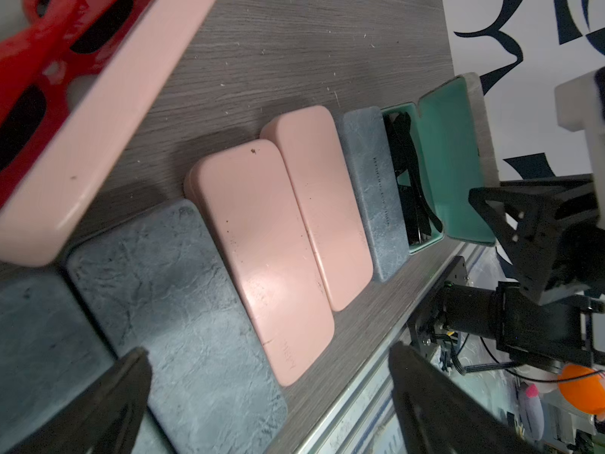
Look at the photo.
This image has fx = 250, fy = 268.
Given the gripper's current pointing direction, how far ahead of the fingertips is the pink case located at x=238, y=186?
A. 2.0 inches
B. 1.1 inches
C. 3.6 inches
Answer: C.
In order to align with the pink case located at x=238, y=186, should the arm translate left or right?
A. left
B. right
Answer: A.
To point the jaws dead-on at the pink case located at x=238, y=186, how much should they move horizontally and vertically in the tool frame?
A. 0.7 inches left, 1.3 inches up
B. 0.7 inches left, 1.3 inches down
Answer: A.
